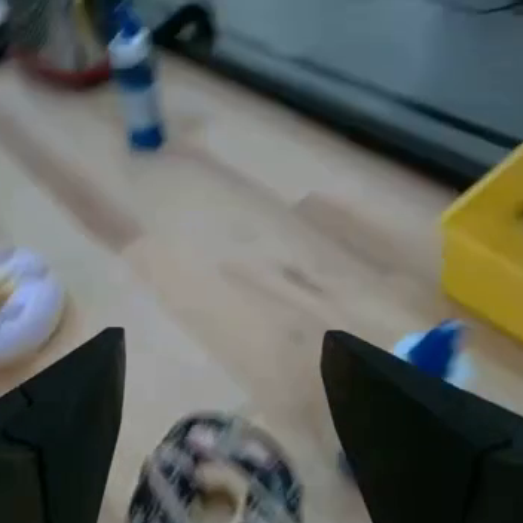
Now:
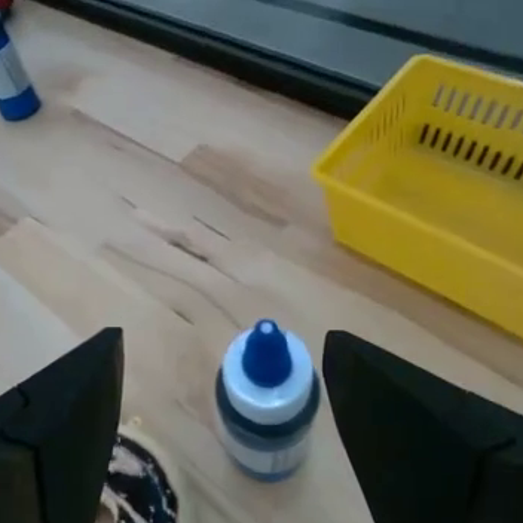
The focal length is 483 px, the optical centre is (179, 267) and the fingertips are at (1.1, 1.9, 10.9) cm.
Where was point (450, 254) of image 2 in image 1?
out of view
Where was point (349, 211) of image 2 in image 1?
[468, 264]
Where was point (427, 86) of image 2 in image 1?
out of view
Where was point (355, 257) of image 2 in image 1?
[464, 311]
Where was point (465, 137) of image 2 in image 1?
out of view
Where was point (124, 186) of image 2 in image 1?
[241, 219]
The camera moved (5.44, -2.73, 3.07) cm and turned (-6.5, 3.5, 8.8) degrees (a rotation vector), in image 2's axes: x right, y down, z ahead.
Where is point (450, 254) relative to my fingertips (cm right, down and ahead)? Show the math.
Match in image 1: out of view, so can't triangulate
Depth by eye: about 21.4 cm
Right of the camera = (x - centre x) * depth / focal length = (450 - 179) * 21.4 / 483 = 12.0 cm
Down from the camera = (y - centre y) * depth / focal length = (254 - 267) * 21.4 / 483 = -0.6 cm
From the fingertips = (right, down, depth) - fingertips = (12.0, -0.6, 21.4) - (1.1, 1.9, 10.9) = (10.9, -2.5, 10.5) cm
Between the fingers? no
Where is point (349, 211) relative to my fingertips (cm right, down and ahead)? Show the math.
Match in image 1: (468, 264)
Lens distortion: small
With the camera's turn undone = (468, 264) rotated by (6.5, -3.5, -8.8) degrees = (425, 169)
Parallax in x = 425 - 349 = 76 px
Pixels from centre = 425 - 179 = 246 px
Depth = (focal length * move right - pixels from centre * move ahead) / parallax = (483 * 5.44 - 246 * 3.07) / 76 = (2627.52 - 755.22) / 76 = 1872.3 / 76 = 24.6 cm
Right of the camera = (x - centre x) * depth / focal length = (349 - 179) * 24.6 / 483 = 8.7 cm
Down from the camera = (y - centre y) * depth / focal length = (211 - 267) * 24.6 / 483 = -2.9 cm
From the fingertips = (right, down, depth) - fingertips = (8.7, -2.9, 24.6) - (1.1, 1.9, 10.9) = (7.6, -4.8, 13.7) cm
Between the fingers? no
